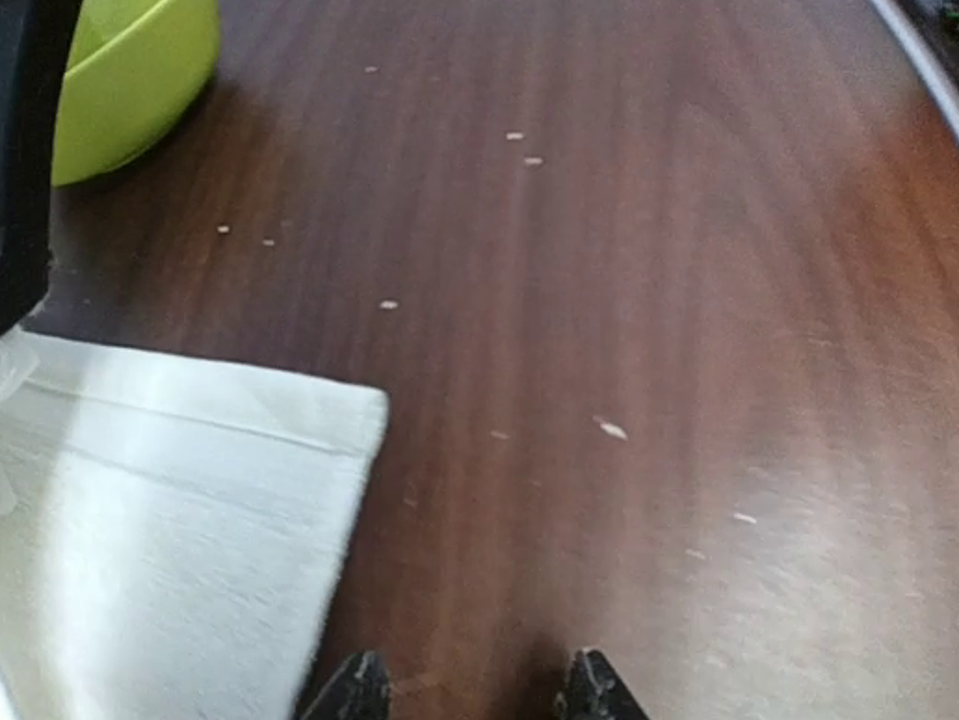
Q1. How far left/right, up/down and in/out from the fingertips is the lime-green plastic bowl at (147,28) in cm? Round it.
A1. I'd say 9 cm to the left, 11 cm up and 11 cm forward.

